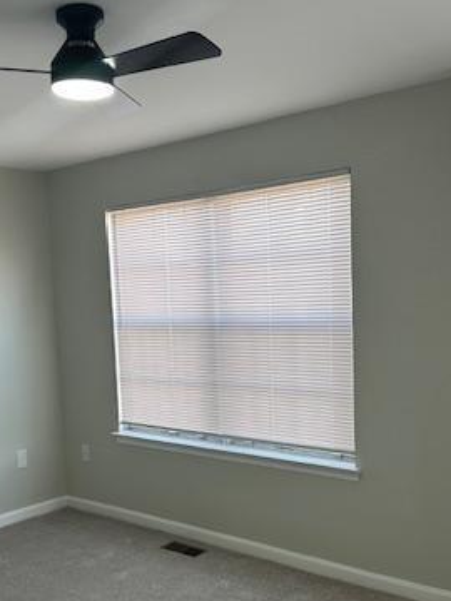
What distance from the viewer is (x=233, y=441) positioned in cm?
416

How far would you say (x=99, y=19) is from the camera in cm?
233

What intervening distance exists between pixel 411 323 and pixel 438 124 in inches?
34.1

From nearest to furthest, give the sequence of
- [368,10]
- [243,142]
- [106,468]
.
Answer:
[368,10], [243,142], [106,468]

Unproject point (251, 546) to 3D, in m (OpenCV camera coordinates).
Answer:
(0.15, 1.38, 3.99)

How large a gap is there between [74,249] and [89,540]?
192 centimetres

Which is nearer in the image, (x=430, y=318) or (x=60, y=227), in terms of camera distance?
(x=430, y=318)

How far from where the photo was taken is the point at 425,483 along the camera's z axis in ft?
11.1

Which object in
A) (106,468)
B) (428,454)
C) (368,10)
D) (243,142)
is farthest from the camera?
(106,468)

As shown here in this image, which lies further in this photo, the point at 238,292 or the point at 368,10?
the point at 238,292

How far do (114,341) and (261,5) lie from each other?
9.06ft

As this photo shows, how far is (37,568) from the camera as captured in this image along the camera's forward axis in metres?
3.86

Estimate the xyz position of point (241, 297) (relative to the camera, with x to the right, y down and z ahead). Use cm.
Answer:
(8, -1, 404)

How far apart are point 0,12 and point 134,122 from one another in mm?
1488

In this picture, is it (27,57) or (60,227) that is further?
(60,227)

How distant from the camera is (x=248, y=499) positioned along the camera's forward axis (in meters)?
4.02

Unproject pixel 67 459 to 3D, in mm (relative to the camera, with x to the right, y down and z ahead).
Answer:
(-1128, 1138, 5068)

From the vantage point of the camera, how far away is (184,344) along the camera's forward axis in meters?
4.36

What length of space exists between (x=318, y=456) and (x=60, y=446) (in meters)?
2.10

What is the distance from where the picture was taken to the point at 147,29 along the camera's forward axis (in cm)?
252

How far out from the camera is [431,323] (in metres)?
3.37

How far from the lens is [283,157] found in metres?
3.85

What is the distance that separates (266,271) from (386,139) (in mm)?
881
